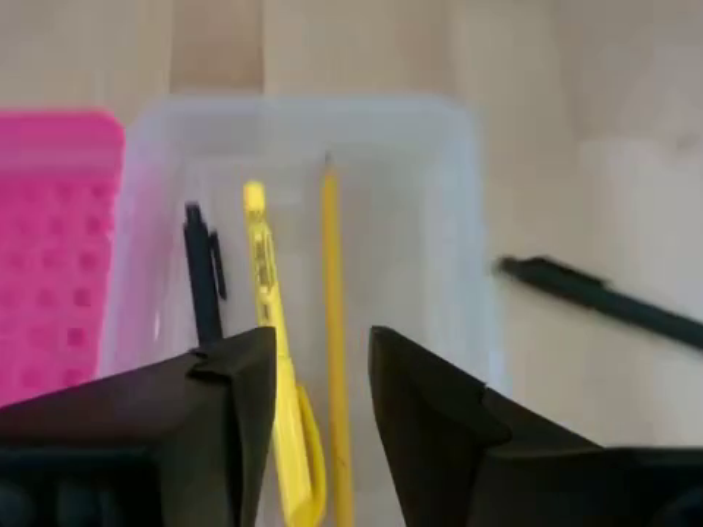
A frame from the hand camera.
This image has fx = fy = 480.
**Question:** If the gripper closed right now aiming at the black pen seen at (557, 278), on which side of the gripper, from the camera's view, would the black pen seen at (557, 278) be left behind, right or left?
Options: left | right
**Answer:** right

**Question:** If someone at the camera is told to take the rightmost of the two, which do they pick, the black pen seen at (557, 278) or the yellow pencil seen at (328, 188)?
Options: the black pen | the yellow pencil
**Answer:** the black pen

